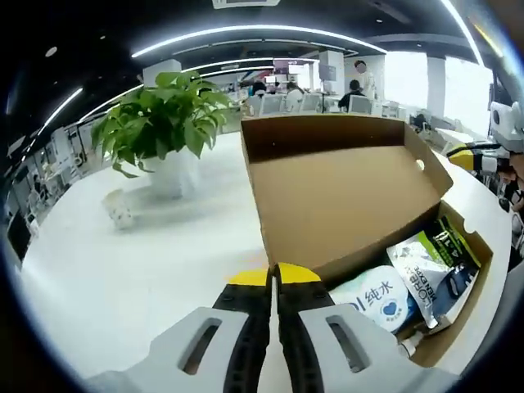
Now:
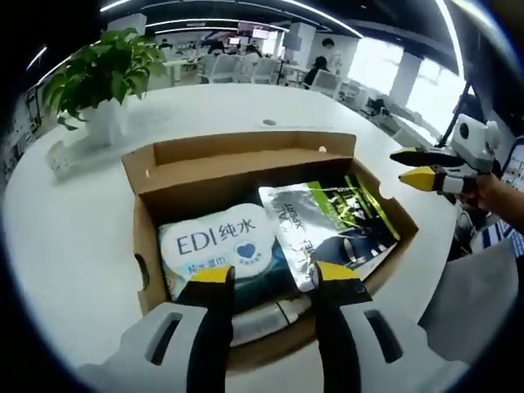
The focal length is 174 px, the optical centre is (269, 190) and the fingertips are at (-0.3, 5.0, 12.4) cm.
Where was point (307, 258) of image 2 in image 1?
[430, 302]
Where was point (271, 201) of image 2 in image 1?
[398, 260]
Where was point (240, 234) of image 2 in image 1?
[383, 296]
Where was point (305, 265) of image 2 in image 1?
[430, 308]
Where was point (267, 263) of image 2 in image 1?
[406, 314]
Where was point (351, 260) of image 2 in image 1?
[455, 295]
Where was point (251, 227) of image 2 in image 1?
[390, 287]
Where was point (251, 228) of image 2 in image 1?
[390, 288]
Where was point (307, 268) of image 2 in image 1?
[431, 310]
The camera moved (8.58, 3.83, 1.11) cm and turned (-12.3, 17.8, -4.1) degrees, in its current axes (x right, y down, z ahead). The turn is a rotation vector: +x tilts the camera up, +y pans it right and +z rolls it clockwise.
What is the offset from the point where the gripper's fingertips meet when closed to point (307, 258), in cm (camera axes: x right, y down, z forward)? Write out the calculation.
Same point in image 1: (430, 302)
Lens distortion: too large to triangulate
Estimated depth ≈ 14.2 cm
Right of the camera ≈ 3.3 cm
Down from the camera ≈ 6.0 cm
Offset = (right, down, depth) − fingertips = (3.3, 6.0, 14.2) − (-0.3, 5.0, 12.4) = (3.6, 1.0, 1.8) cm
Is that point where the fingertips would close? no
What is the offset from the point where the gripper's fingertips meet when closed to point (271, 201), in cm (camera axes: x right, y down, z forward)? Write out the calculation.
Same point in image 1: (398, 260)
Lens distortion: too large to triangulate
Estimated depth ≈ 18.3 cm
Right of the camera = (x − centre x) × depth ÷ focal length = (271 − 269) × 18.3 ÷ 174 = 0.2 cm
Down from the camera = (y − centre y) × depth ÷ focal length = (201 − 190) × 18.3 ÷ 174 = 1.2 cm
Offset = (right, down, depth) − fingertips = (0.2, 1.2, 18.3) − (-0.3, 5.0, 12.4) = (0.5, -3.8, 5.9) cm
Is that point where the fingertips would close? no
